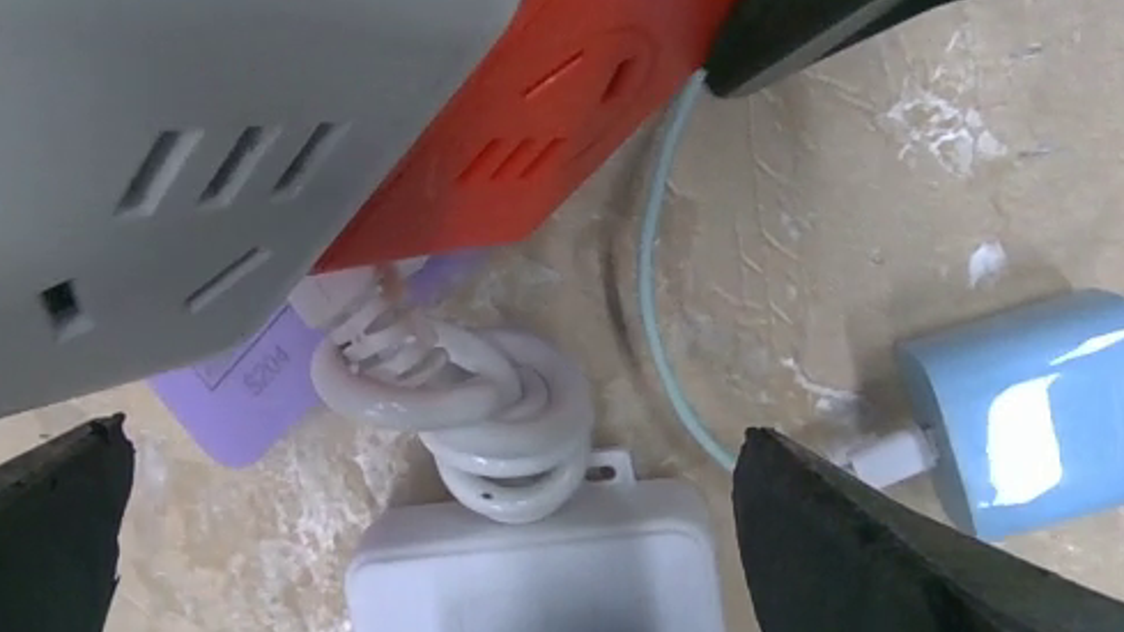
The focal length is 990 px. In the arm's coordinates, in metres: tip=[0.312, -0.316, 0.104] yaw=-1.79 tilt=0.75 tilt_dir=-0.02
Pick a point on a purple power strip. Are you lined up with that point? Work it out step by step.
Purple power strip: pixel (237, 398)
Where the gripper would land if lowered straight down: (479, 392)
Offset right in the picture ≈ -0.050 m
Offset up in the picture ≈ -0.004 m
Picture right, in the arm's axes = (cos(yaw), sin(yaw)) = (cos(-1.79), sin(-1.79)) = (-0.217, -0.976)
Picture up, in the arm's axes = (-sin(yaw), cos(yaw)) = (0.976, -0.217)
Move = offset right · picture right + offset up · picture up = -0.050 · (-0.217, -0.976) + (-0.004) · (0.976, -0.217) = (0.007, 0.050) m
Goal = tip + move = (0.312, -0.316) + (0.007, 0.050) = (0.319, -0.266) m
Distance to move = √(0.007² + 0.050²) = 0.050 m
Lined up (within 0.02 m)? 0.050 ≥ 0.02, so no
